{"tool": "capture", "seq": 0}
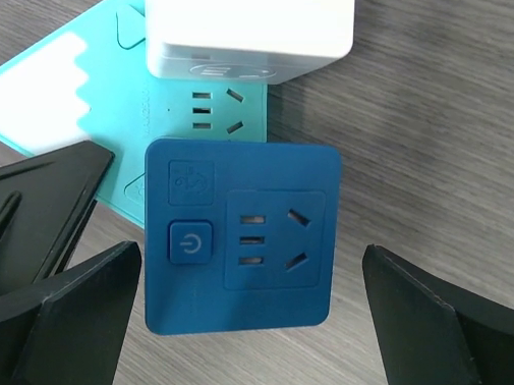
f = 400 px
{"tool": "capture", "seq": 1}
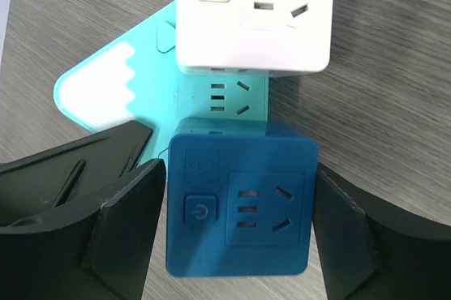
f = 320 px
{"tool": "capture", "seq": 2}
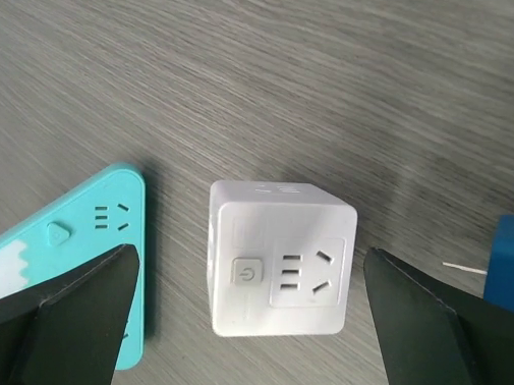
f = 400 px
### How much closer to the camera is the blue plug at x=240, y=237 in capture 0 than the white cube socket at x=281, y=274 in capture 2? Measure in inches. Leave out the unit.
1.3

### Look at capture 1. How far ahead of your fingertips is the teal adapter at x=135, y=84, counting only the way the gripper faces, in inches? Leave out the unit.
1.7

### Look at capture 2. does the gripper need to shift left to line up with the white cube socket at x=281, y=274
No

